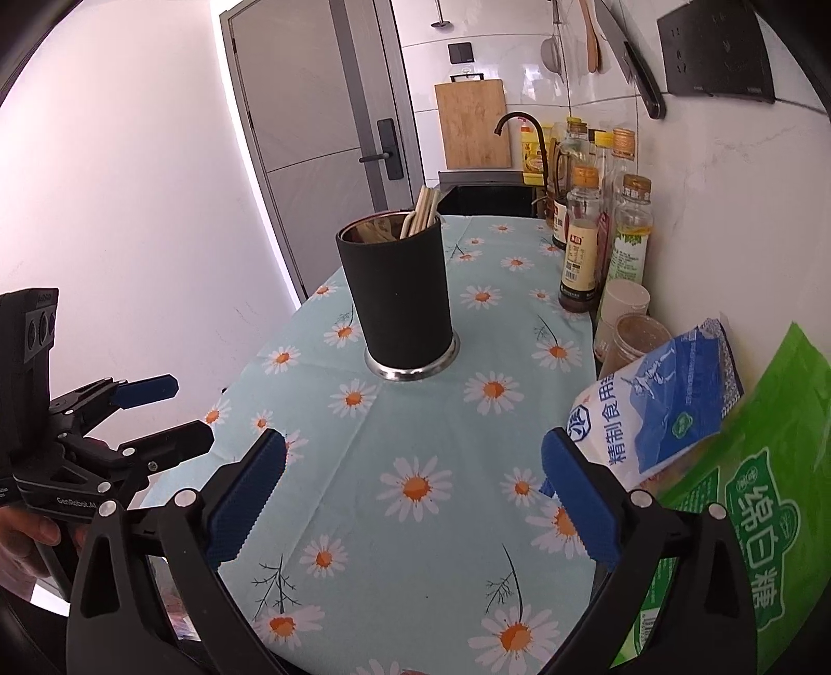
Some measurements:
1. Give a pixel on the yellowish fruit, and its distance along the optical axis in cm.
no yellowish fruit in this image
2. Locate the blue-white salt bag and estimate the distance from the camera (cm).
(660, 409), 17cm
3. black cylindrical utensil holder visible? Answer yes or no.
yes
